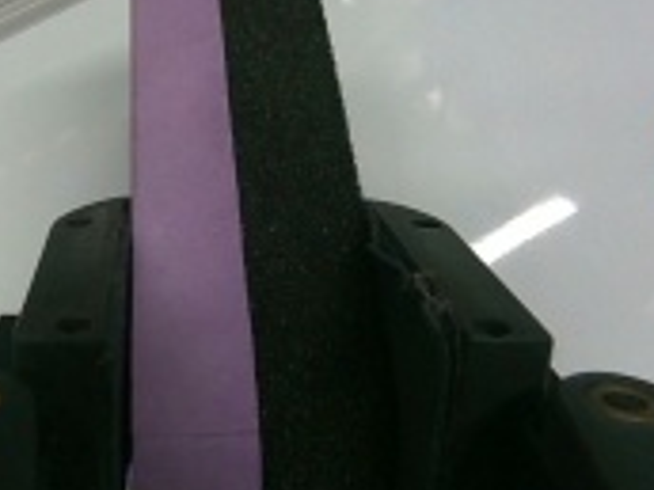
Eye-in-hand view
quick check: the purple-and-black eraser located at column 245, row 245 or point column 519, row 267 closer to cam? the purple-and-black eraser located at column 245, row 245
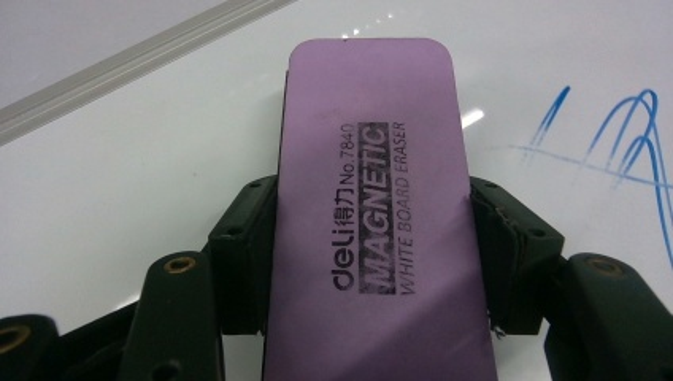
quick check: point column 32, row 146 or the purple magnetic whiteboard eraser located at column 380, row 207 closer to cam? the purple magnetic whiteboard eraser located at column 380, row 207
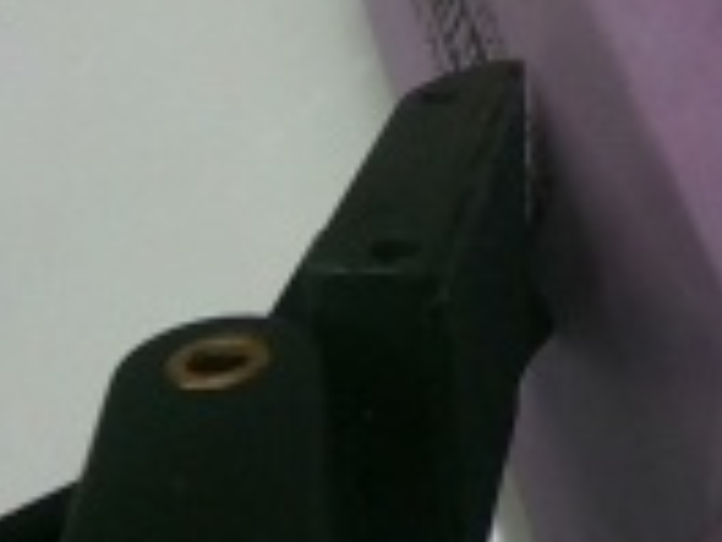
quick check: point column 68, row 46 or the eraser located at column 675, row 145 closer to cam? the eraser located at column 675, row 145
